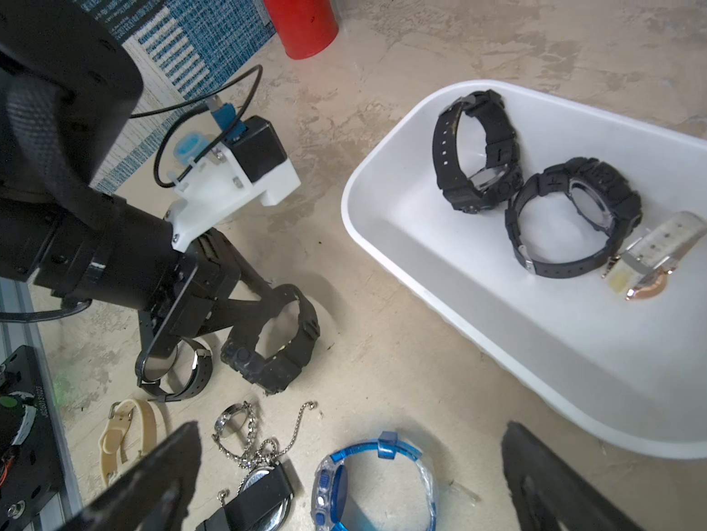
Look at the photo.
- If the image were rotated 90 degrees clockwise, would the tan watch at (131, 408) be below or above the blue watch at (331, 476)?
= above
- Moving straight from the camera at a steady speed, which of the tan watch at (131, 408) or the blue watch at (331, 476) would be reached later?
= the tan watch
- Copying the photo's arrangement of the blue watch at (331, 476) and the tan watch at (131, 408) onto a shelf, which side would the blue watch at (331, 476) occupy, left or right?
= right
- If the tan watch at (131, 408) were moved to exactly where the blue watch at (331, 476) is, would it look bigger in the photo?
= yes
